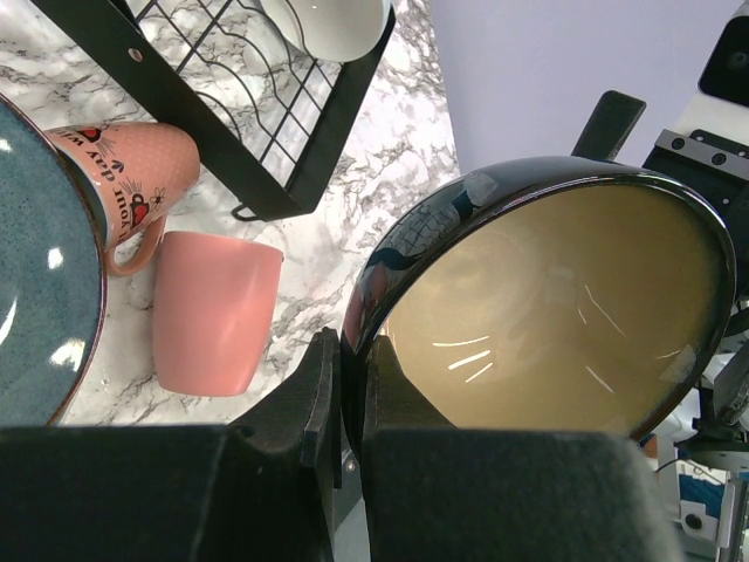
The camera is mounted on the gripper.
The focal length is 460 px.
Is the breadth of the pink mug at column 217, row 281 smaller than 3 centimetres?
no
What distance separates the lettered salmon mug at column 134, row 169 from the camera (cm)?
roughly 25.3 centimetres
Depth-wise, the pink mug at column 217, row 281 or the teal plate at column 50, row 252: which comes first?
the teal plate
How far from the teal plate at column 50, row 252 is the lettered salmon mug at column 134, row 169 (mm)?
roughly 61 millimetres
